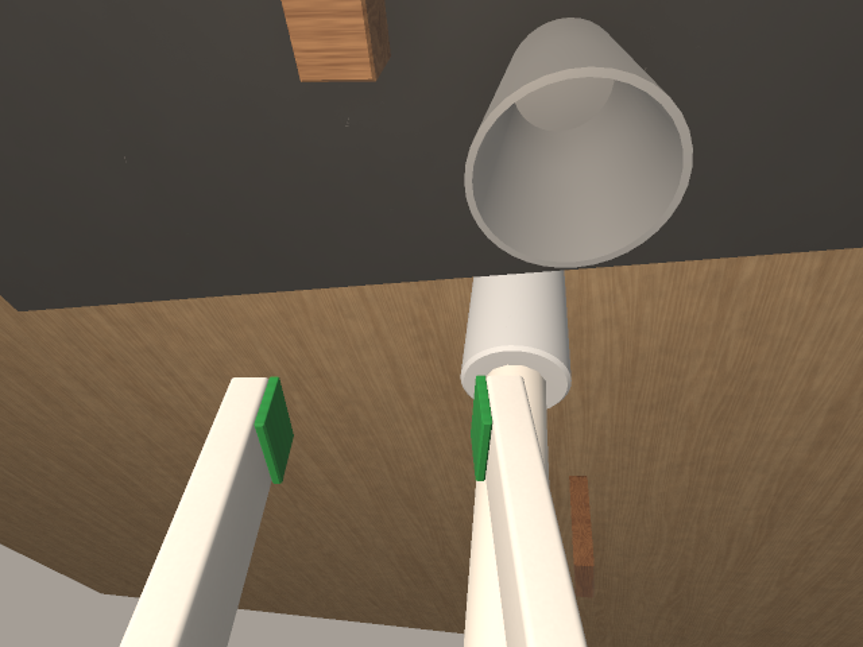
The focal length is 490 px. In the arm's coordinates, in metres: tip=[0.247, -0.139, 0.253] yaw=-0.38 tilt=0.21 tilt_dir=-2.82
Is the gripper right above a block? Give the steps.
Block: at (339, 39)
Where the gripper would land: (461, 93)
Error right in the image: about -0.052 m
Error up in the image: about 0.034 m
Image right, in the arm's axes = (cos(yaw), sin(yaw)) = (cos(-0.38), sin(-0.38)) = (0.929, -0.371)
Image up, in the arm's axes = (-sin(yaw), cos(yaw)) = (0.371, 0.929)
Move = error right * image right + error up * image up = -0.052 * (0.929, -0.371) + 0.034 * (0.371, 0.929) = (-0.036, 0.051) m
New position = tip + move = (0.247, -0.139) + (-0.036, 0.051) = (0.211, -0.088) m
Length of the move = sqrt((-0.036)^2 + 0.051^2) = 0.062 m
Lined up (within 0.02 m)? 0.062 >= 0.02, so no
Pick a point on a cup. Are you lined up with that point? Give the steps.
Cup: at (576, 151)
Where the gripper would land: (461, 93)
Error right in the image: about 0.063 m
Error up in the image: about -0.015 m
Image right, in the arm's axes = (cos(yaw), sin(yaw)) = (cos(-0.38), sin(-0.38)) = (0.929, -0.371)
Image up, in the arm's axes = (-sin(yaw), cos(yaw)) = (0.371, 0.929)
Move = error right * image right + error up * image up = 0.063 * (0.929, -0.371) + (-0.015) * (0.371, 0.929) = (0.053, -0.037) m
New position = tip + move = (0.247, -0.139) + (0.053, -0.037) = (0.300, -0.176) m
Length of the move = sqrt(0.053^2 + (-0.037)^2) = 0.065 m
Lined up (within 0.02 m)? 0.065 >= 0.02, so no
